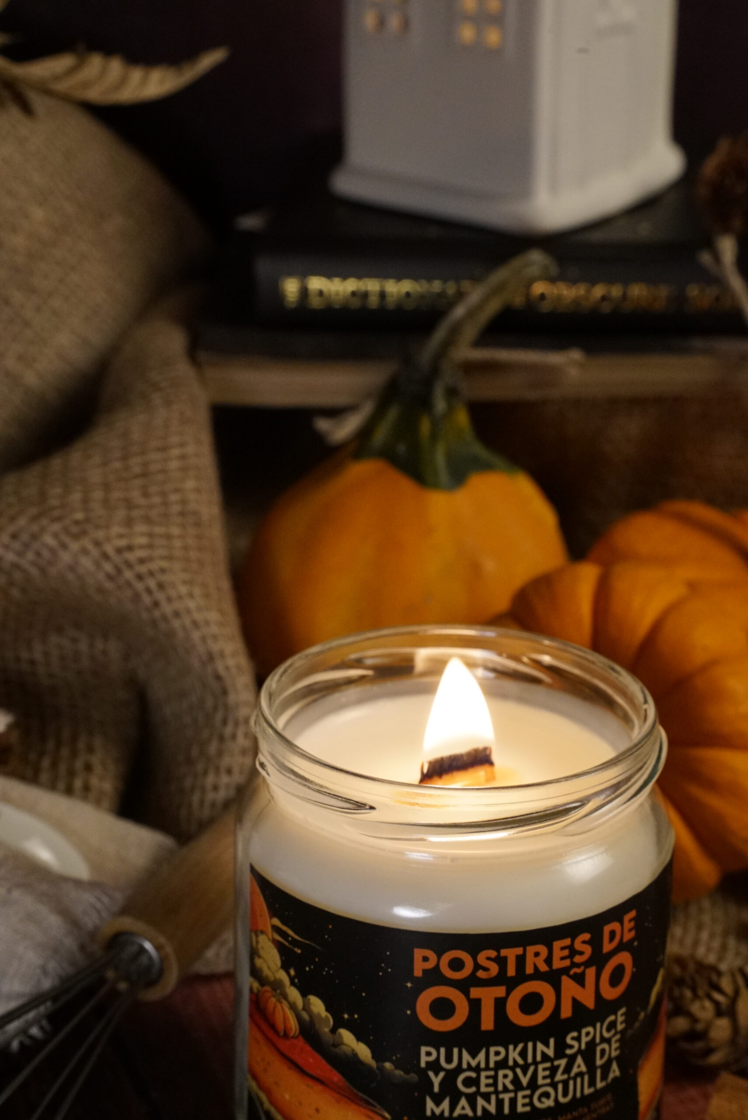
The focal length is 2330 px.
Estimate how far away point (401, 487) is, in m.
0.518
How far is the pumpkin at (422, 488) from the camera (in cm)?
55.8
